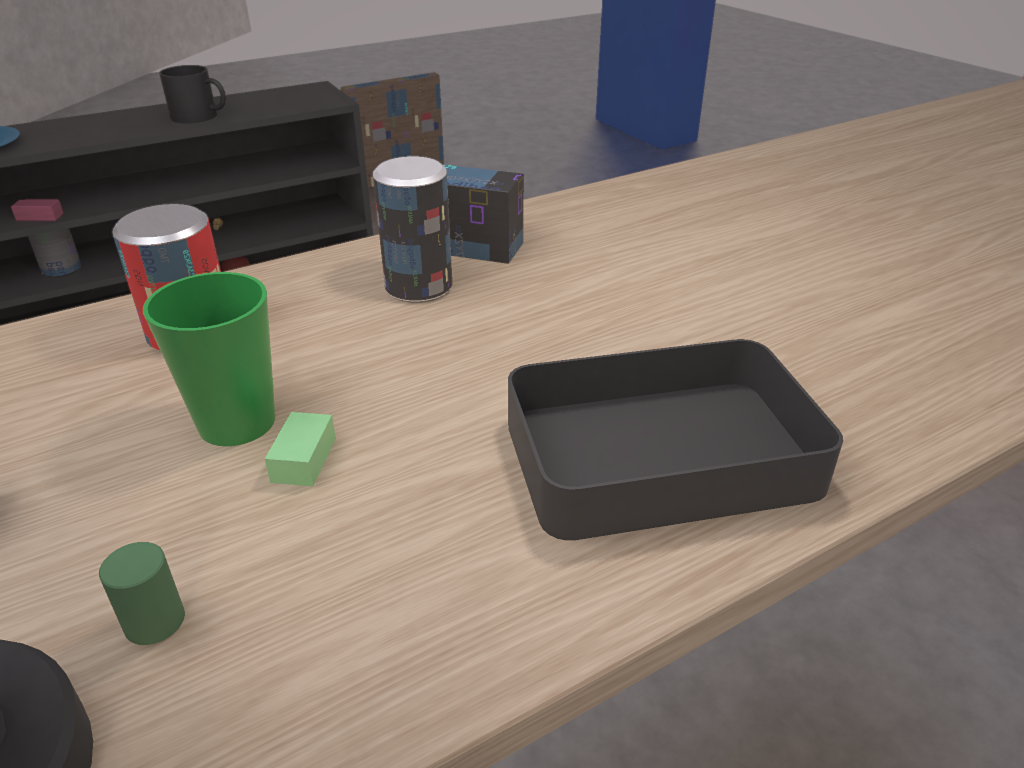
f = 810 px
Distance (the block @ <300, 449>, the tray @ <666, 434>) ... 26.5 cm.
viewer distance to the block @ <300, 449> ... 55.9 cm.
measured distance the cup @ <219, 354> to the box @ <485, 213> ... 35.1 cm.
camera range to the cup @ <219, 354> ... 54.2 cm.
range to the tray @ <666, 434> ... 60.2 cm.
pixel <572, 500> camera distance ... 49.9 cm.
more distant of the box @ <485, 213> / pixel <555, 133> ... Pixel <555, 133>.
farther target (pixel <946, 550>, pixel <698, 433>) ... Pixel <946, 550>.
